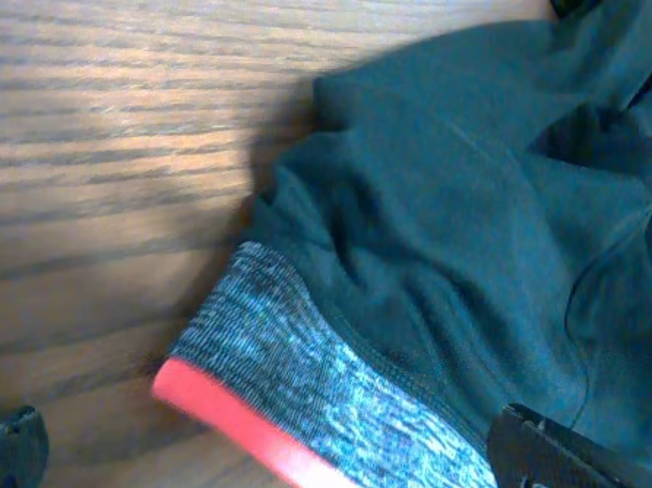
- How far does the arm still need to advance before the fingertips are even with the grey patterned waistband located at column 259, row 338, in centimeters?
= 3.5
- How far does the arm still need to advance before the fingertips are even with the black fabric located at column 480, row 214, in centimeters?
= 10.0
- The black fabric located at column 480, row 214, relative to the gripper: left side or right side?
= right
